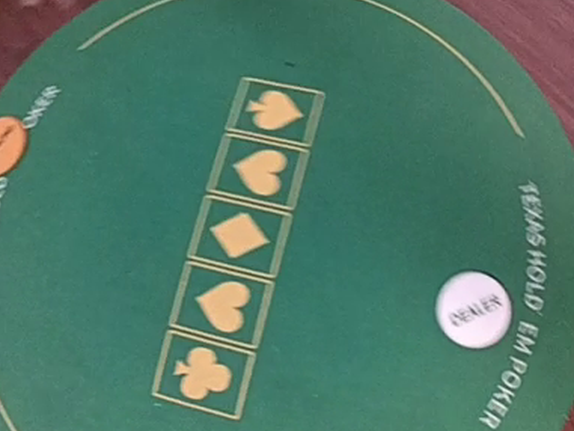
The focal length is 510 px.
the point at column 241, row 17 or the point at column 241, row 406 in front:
point at column 241, row 406
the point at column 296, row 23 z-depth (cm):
36.6
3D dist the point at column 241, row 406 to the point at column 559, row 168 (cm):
26.8
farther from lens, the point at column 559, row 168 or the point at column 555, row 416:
point at column 559, row 168
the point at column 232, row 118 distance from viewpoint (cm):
34.6
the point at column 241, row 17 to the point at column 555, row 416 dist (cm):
36.0
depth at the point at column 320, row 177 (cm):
33.2
